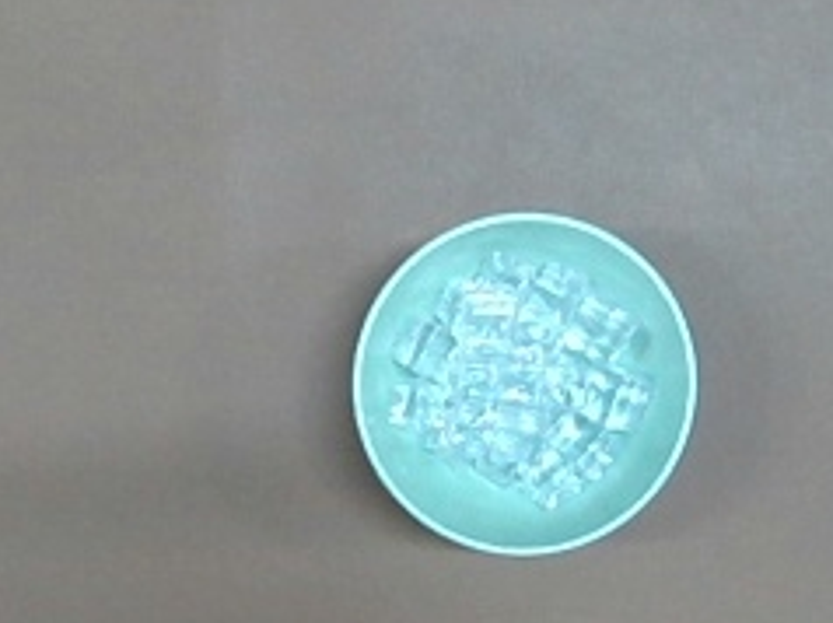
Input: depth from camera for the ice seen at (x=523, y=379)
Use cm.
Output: Its depth is about 56.2 centimetres.
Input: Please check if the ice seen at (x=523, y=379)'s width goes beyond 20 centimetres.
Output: no
